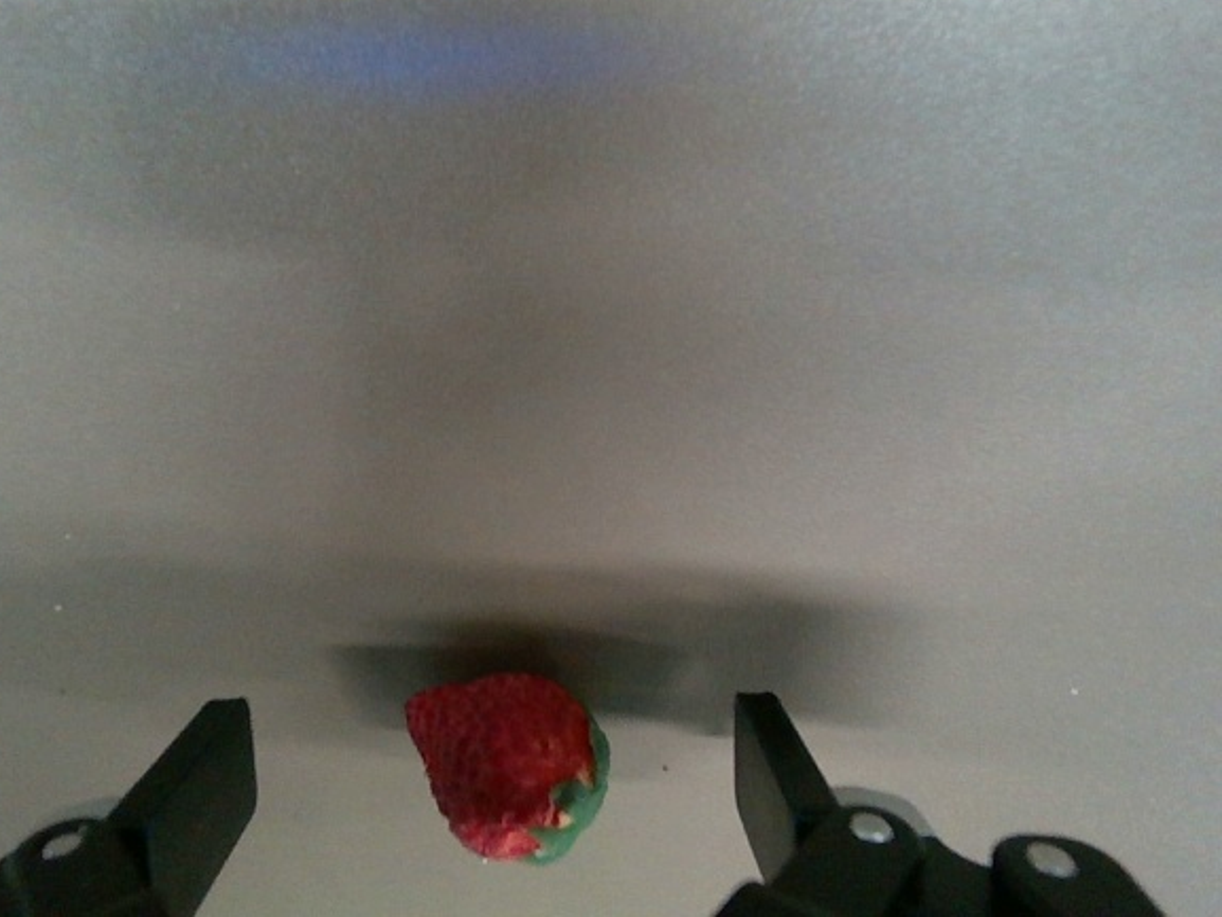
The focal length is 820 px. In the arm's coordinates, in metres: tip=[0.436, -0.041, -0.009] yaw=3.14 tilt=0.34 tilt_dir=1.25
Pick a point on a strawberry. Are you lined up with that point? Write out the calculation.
Strawberry: at (513, 752)
Going straight down, the gripper lands at: (495, 710)
Error right in the image ≈ 0.007 m
Error up in the image ≈ 0.011 m, after correcting for the viewing angle (in raw pixels, the point is below the landing spot)
Image right, in the arm's axes = (cos(yaw), sin(yaw)) = (cos(3.14), sin(3.14)) = (-1.000, 0.002)
Image up, in the arm's axes = (-sin(yaw), cos(yaw)) = (-0.002, -1.000)
Move = error right × image right + error up × image up = 0.007 × (-1.000, 0.002) + 0.011 × (-0.002, -1.000) = (-0.007, -0.011) m
New position = tip + move = (0.436, -0.041) + (-0.007, -0.011) = (0.429, -0.052) m
Length of the move = √((-0.007)² + (-0.011)²) = 0.013 m
Lined up (within 0.02 m)? 0.013 < 0.02, so yes
